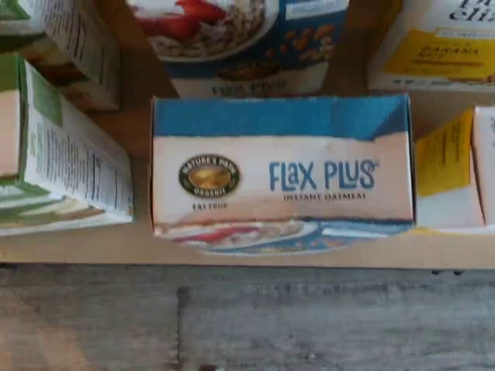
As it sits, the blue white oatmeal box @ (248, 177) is 20.3 cm tall.
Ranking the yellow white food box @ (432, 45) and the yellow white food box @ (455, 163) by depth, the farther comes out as the yellow white food box @ (432, 45).
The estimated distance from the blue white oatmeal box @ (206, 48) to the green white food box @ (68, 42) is 9.5 cm.
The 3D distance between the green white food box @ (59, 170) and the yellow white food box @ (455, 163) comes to 21.1 cm.
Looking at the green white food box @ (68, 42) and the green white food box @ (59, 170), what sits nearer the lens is the green white food box @ (59, 170).
